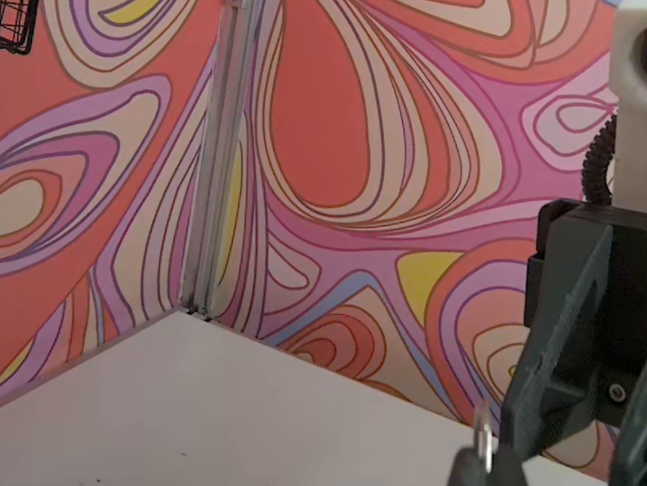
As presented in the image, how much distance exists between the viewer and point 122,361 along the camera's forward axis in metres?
0.81

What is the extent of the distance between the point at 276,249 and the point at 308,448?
0.977 feet

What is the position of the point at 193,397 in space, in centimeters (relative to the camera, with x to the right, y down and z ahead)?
(-13.2, 15.7, 75.4)

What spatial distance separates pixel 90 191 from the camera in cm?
76.1

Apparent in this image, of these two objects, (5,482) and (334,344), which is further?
(334,344)

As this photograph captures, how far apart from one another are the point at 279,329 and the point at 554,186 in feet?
1.52

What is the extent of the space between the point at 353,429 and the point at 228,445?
135 mm

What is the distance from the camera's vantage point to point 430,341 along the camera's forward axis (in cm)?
82.0

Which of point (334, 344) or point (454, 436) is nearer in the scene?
point (454, 436)

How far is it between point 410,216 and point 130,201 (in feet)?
1.14

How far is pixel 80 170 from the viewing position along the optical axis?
2.426 ft

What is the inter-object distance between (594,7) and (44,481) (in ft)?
2.29

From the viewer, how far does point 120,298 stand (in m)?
0.86

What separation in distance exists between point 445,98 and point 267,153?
28.0 cm

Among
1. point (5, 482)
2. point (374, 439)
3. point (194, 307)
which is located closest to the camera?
point (5, 482)

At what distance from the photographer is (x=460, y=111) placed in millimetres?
713

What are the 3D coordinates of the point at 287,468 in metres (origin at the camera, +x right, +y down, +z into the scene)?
(-0.025, 0.211, 0.666)

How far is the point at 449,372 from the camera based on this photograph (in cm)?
81.8

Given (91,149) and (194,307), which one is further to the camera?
(194,307)

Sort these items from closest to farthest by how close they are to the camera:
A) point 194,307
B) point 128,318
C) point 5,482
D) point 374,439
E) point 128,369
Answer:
point 5,482
point 374,439
point 128,369
point 128,318
point 194,307

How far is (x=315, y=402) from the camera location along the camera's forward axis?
76.3cm

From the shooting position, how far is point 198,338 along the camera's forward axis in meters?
0.86

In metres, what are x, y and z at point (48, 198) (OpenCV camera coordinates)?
(-0.276, -0.051, 0.719)
